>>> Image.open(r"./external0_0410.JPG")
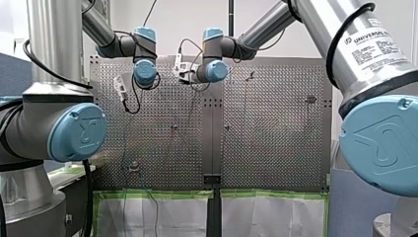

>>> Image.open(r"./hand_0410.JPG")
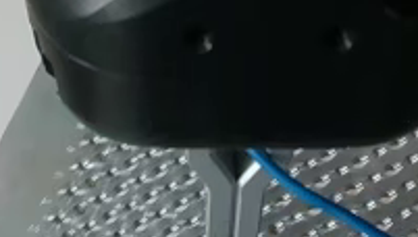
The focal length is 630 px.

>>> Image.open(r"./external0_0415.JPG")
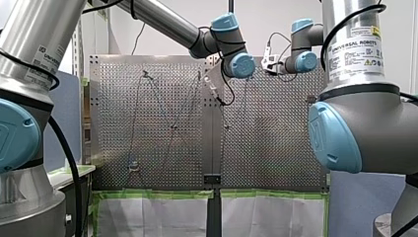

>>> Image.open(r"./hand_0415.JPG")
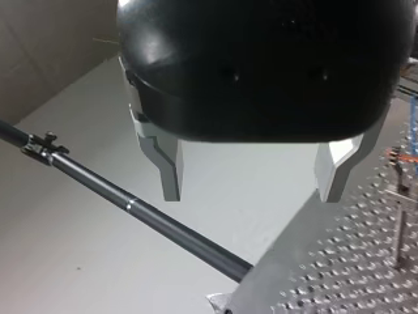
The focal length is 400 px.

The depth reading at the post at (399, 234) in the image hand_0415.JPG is 39.7 centimetres.
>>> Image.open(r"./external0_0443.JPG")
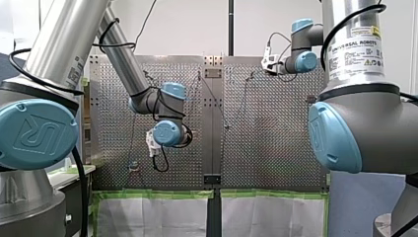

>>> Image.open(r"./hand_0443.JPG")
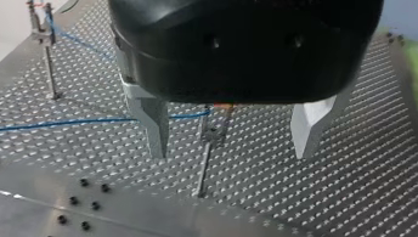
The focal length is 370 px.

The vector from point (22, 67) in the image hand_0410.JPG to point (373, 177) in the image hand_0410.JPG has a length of 26.8 centimetres.
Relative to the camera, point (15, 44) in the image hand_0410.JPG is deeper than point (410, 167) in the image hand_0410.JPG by 9.5 centimetres.
